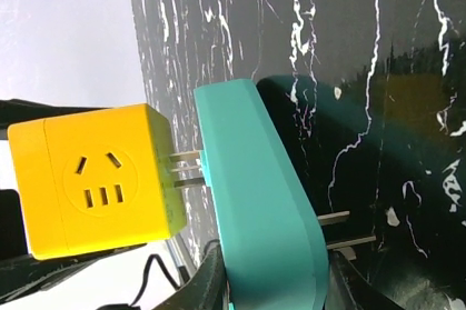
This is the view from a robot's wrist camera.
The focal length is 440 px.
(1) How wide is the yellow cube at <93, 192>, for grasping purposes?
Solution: about 6.3 cm
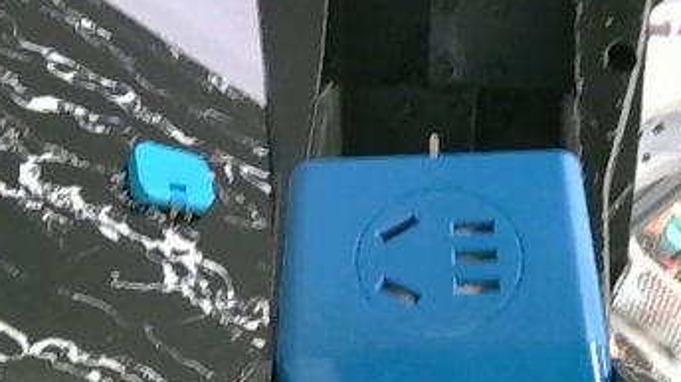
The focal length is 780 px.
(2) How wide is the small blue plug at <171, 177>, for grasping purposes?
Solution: about 7.2 cm
